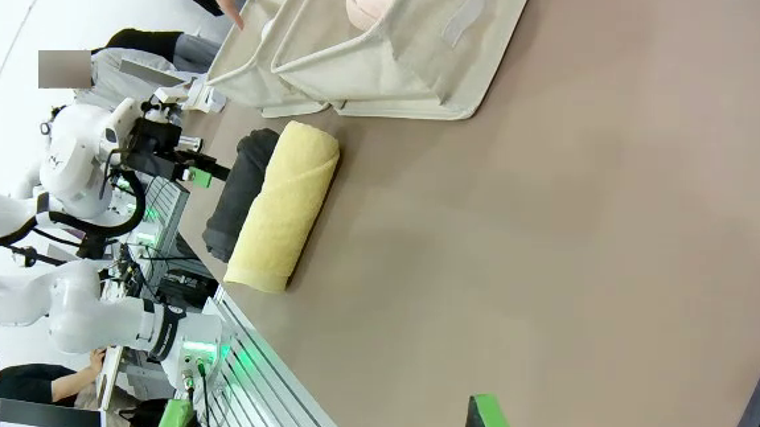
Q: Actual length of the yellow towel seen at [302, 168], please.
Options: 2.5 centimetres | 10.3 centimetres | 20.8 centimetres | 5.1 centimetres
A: 20.8 centimetres
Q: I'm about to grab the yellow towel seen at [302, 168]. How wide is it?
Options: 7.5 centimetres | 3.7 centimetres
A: 7.5 centimetres
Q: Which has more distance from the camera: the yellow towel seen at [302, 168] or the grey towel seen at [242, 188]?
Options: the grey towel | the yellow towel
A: the grey towel
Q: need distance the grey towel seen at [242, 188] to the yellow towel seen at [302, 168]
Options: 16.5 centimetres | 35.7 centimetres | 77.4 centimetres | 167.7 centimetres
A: 16.5 centimetres
